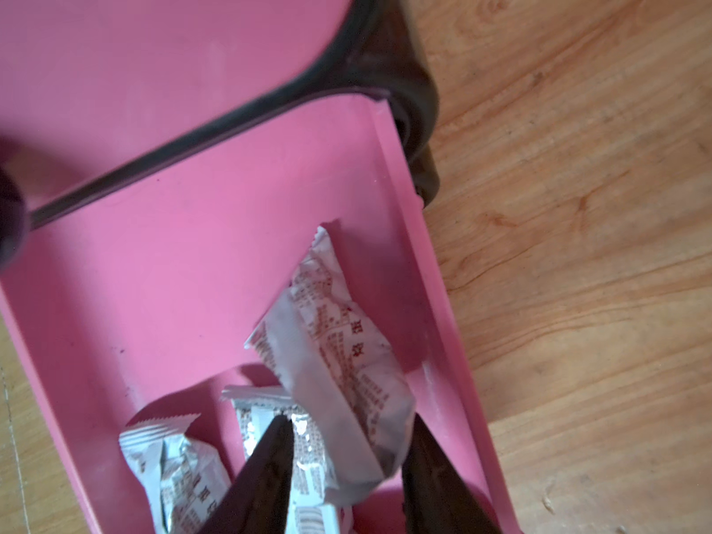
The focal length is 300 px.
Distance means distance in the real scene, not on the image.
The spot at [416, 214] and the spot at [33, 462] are 36.6 cm apart.
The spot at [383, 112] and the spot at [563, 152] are 13.6 cm apart.
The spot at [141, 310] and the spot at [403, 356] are 11.8 cm apart.
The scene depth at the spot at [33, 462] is 24.2 cm.
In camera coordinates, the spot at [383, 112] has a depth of 7.5 cm.
